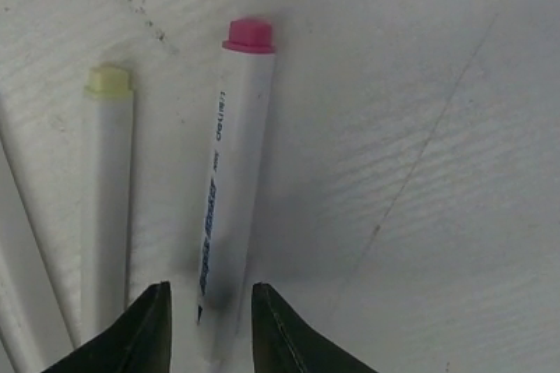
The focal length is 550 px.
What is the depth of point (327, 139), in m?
0.145
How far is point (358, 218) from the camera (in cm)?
15.1
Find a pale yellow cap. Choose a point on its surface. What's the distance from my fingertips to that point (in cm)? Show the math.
Where the fingertips would meet: pixel (209, 270), depth ≈ 14.9 cm
Pale yellow cap: pixel (109, 80), depth ≈ 13.9 cm
Ahead = object depth − fingertip depth = 13.9 − 14.9 = -1.0 cm
Right of the fingertips ≈ -2.5 cm
Down from the fingertips ≈ -4.9 cm
Total distance = √(ahead² + right² + down²) = √((-1.0)² + (-2.5)² + (-4.9)²) = 5.6 cm
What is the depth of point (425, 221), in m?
0.150
